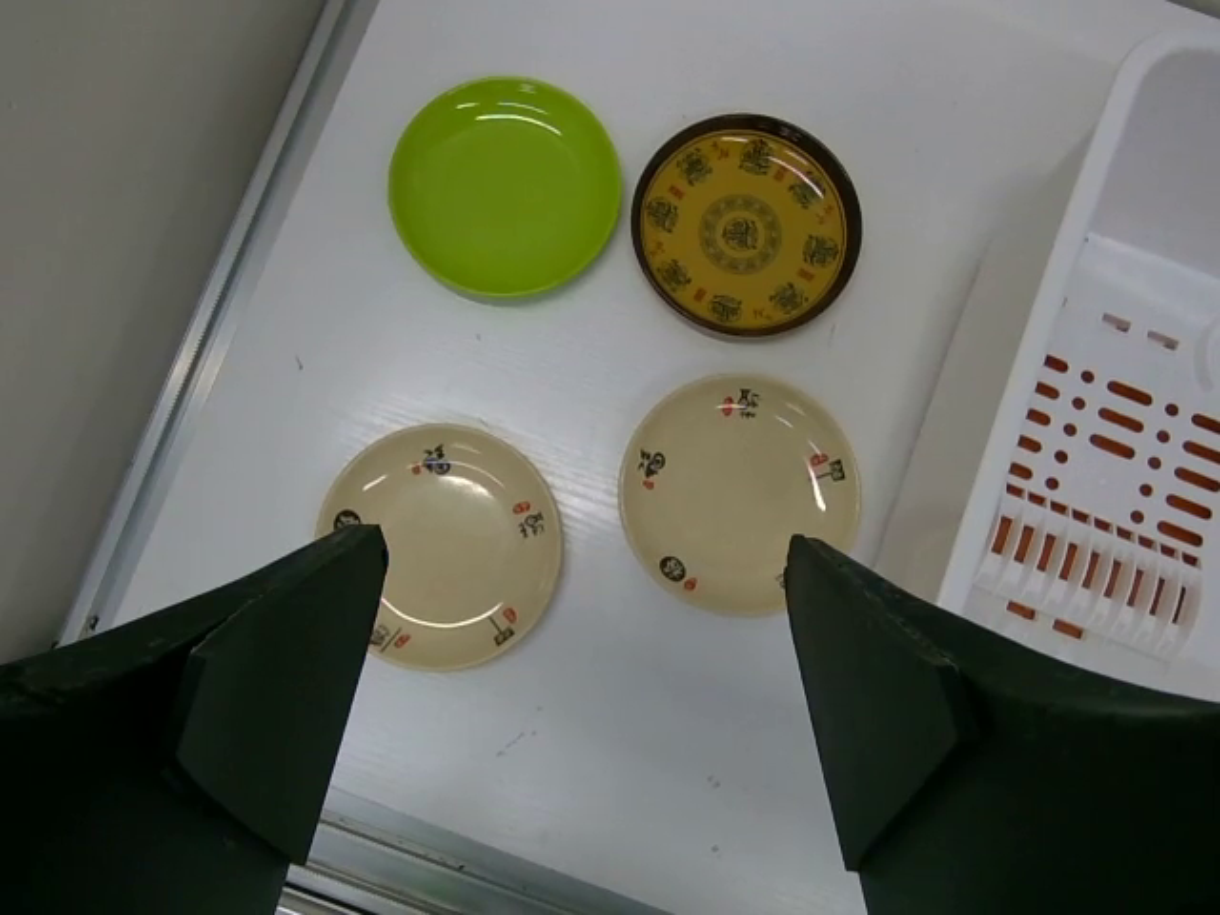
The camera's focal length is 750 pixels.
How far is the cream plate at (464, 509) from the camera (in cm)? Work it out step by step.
True size: about 15.1 cm
Edge pixels: (398, 433), (497, 654)
Size in pixels = sqrt((497 - 398)^2 + (654 - 433)^2) = 242 px
Distance = focal length * true size / size in pixels = 750 * 15.1 / 242 = 46.8 cm
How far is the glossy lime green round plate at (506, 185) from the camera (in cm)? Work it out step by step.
True size: about 15.0 cm
Edge pixels: (389, 187), (620, 187)
Size in pixels = 620 - 389 = 231 px
Distance = focal length * true size / size in pixels = 750 * 15.0 / 231 = 48.7 cm
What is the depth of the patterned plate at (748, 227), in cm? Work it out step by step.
True size: about 14.8 cm
Edge pixels: (633, 224), (860, 224)
Size in pixels = 860 - 633 = 227 px
Distance = focal length * true size / size in pixels = 750 * 14.8 / 227 = 48.9 cm
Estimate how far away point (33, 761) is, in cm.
6.1
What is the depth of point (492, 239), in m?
0.49
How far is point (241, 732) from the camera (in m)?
0.10
